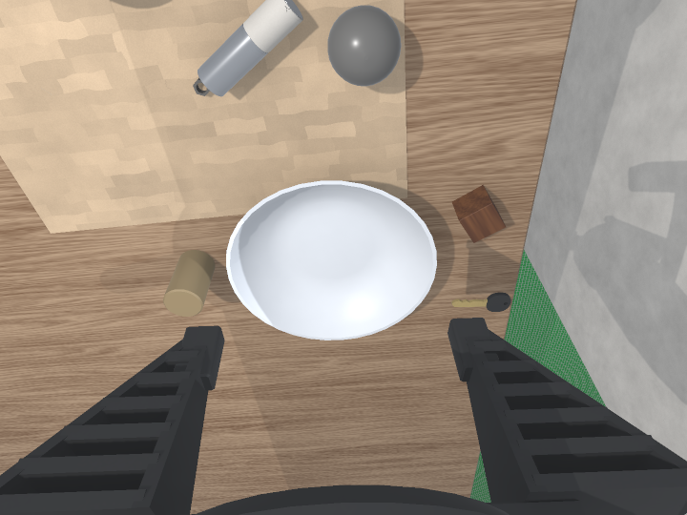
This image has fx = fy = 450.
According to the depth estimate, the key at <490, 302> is 43 cm from the camera.
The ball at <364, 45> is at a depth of 24 cm.
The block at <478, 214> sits 34 cm from the camera.
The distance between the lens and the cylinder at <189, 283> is 35 cm.
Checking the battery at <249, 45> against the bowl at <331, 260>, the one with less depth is the battery.
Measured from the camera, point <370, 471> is 65 cm away.
